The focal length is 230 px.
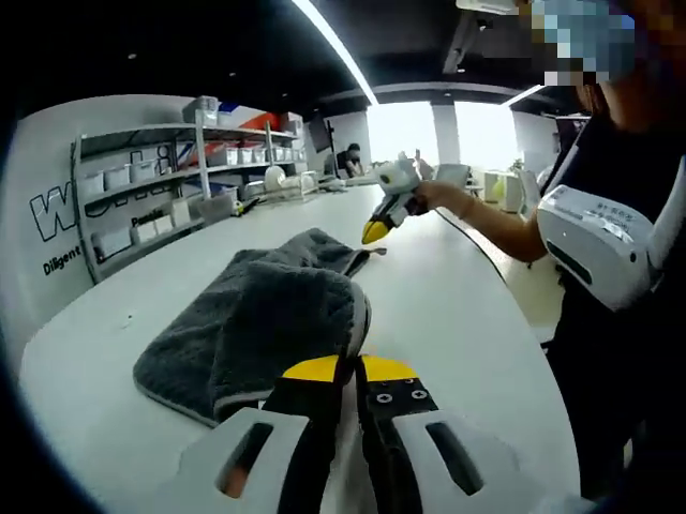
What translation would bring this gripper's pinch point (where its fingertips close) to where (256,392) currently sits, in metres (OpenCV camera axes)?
(-0.062, 0.047, 0.007)

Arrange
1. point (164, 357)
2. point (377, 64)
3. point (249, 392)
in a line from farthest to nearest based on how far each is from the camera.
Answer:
1. point (377, 64)
2. point (164, 357)
3. point (249, 392)

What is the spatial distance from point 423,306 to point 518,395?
0.15m

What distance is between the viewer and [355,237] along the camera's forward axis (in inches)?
20.79

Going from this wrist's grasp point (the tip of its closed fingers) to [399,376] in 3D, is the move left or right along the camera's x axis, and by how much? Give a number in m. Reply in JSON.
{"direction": "right", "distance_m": 0.025}

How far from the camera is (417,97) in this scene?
15.337 ft

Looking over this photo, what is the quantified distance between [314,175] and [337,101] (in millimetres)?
5157

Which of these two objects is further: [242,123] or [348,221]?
[242,123]

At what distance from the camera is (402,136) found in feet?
17.65

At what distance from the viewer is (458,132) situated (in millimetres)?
4802

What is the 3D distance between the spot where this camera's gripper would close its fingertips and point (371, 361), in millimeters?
28

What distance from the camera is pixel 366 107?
207.21 inches

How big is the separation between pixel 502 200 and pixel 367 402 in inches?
198.25

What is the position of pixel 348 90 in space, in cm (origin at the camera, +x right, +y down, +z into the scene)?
(4.0, -397.2, 439.9)

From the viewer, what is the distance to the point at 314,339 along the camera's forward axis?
15.4 cm

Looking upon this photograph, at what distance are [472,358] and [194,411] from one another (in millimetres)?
243

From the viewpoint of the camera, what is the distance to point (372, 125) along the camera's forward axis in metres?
5.50

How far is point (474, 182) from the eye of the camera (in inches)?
191.38

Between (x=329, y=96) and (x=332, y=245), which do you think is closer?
(x=332, y=245)

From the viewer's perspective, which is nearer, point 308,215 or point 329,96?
point 308,215

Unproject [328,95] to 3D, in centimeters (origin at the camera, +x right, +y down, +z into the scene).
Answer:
(-45.7, -391.9, 454.3)

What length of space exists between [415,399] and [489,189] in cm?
547.0

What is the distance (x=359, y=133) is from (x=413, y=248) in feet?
20.60

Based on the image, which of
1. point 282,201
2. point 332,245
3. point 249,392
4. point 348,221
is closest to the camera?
point 249,392

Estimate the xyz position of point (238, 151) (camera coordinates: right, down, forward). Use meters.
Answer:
(-1.575, -1.513, 2.771)

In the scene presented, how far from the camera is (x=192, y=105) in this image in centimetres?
191.4

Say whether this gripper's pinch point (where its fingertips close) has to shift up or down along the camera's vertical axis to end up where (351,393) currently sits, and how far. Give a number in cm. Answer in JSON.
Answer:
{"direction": "down", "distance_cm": 5.4}
